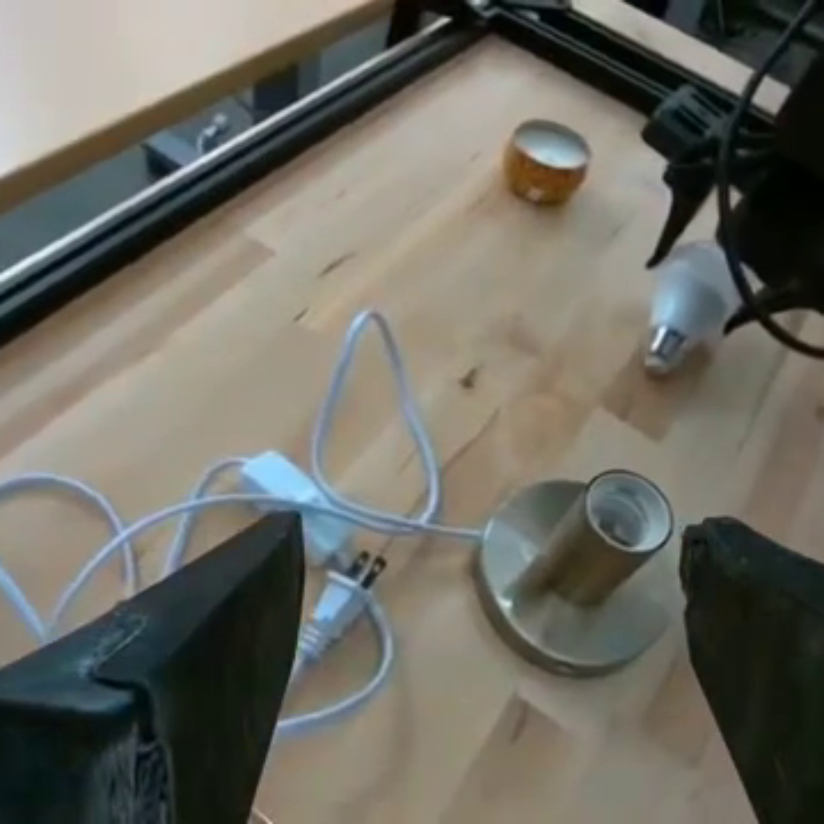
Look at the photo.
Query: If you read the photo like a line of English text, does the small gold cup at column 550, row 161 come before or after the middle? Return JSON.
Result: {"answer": "after"}
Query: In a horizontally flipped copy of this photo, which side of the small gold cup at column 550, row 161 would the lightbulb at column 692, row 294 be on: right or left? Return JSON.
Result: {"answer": "left"}
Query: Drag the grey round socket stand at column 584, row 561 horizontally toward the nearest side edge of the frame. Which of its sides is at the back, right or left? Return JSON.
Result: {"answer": "left"}
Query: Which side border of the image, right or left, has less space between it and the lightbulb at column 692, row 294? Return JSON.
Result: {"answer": "right"}
